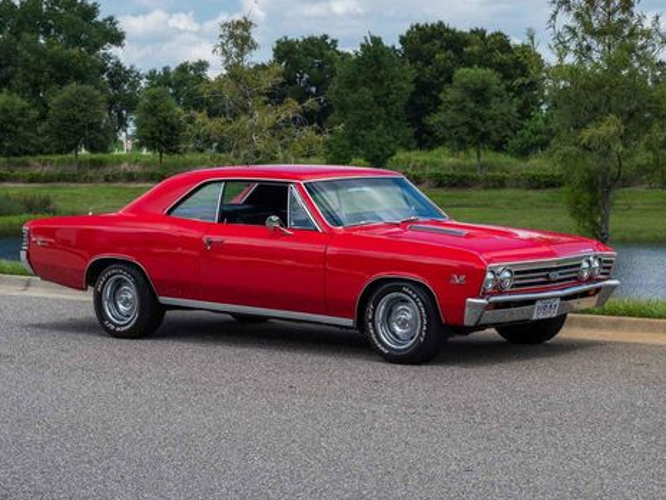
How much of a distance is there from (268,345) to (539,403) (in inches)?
137

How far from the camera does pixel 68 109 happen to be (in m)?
78.6

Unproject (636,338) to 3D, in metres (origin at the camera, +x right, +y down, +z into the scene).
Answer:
(2.62, 0.77, 12.00)

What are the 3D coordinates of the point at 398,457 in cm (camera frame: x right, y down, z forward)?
(35, 112, 745)

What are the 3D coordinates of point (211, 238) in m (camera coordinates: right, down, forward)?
(-1.03, -0.10, 11.76)

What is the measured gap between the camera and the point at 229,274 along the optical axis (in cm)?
1162

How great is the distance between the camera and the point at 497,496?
6620mm

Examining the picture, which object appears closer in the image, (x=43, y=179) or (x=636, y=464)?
(x=636, y=464)

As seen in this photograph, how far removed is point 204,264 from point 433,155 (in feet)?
185

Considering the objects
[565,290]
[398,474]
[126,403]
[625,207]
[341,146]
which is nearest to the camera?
[398,474]

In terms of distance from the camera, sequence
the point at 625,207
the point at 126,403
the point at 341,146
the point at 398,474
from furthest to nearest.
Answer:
the point at 341,146
the point at 625,207
the point at 126,403
the point at 398,474

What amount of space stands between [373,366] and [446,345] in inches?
52.4

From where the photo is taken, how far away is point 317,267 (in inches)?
435

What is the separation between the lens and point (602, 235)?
29.8m

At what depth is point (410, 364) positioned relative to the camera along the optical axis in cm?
1062

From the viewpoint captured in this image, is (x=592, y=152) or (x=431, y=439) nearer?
(x=431, y=439)

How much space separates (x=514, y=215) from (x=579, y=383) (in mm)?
35341

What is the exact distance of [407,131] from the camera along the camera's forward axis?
70.6 meters

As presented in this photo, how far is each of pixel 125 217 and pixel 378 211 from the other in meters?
2.39

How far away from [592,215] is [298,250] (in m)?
20.5

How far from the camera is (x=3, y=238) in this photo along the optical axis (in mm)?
39353

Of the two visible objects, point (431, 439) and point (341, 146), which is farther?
point (341, 146)

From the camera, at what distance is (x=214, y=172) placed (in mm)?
12189
